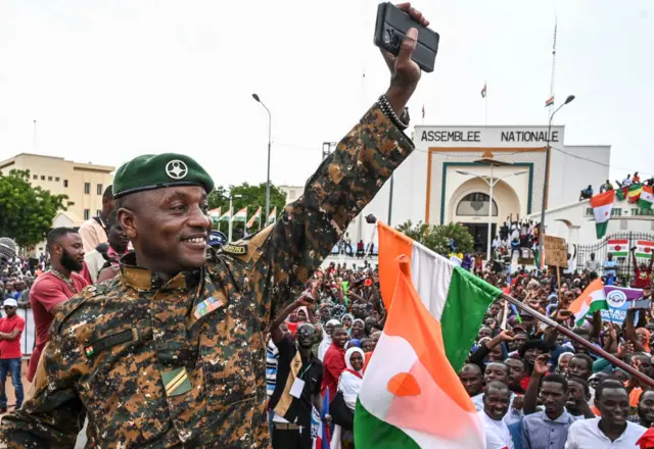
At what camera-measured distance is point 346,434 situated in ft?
21.8

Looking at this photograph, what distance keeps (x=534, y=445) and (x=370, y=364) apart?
1.99m

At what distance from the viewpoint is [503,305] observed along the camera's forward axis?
988cm

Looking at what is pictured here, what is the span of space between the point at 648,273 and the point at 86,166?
6419cm

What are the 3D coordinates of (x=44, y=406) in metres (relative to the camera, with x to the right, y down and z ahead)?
(-0.83, 0.53, 1.75)

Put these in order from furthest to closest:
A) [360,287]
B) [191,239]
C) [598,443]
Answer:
[360,287], [598,443], [191,239]

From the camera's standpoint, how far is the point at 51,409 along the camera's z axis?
69.2 inches

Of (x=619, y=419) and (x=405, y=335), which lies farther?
(x=619, y=419)

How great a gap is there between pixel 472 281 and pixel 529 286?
10771 millimetres

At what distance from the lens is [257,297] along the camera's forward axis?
1746 millimetres

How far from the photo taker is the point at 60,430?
181 centimetres

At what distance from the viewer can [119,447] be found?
5.18ft

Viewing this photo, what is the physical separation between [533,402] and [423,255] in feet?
5.59

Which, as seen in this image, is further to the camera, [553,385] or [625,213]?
[625,213]

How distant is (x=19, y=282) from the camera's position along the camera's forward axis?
1593 centimetres

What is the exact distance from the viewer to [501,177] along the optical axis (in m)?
47.0

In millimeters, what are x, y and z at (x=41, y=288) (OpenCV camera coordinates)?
(-1616, 361, 3385)

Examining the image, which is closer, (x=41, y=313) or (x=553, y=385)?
(x=41, y=313)

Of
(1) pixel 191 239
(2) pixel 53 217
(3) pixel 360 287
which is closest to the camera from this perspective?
(1) pixel 191 239

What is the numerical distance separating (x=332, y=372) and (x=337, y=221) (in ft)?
18.6

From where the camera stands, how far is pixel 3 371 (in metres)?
8.70

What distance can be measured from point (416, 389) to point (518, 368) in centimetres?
276

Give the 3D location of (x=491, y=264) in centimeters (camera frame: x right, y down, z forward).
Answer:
(749, 184, 2734)
